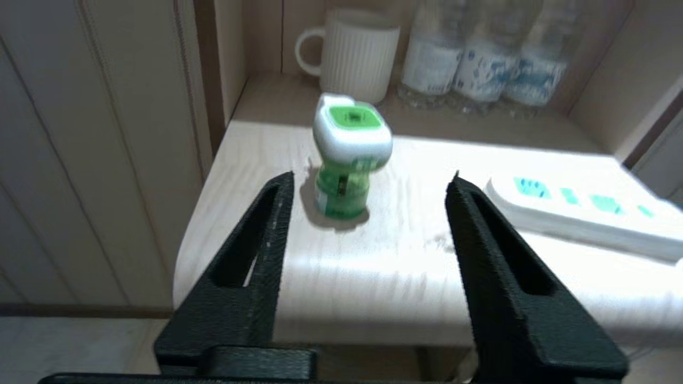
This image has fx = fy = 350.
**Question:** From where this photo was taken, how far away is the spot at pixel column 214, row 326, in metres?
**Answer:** approximately 0.069 metres

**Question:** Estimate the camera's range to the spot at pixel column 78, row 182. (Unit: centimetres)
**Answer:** approximately 68.2 centimetres

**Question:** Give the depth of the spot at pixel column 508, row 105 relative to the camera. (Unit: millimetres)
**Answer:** approximately 492 millimetres

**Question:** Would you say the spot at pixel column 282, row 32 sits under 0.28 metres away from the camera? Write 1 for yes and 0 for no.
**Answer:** 0

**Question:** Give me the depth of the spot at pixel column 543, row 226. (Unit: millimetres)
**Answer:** approximately 316 millimetres

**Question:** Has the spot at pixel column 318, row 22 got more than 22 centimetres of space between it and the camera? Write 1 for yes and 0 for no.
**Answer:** 1

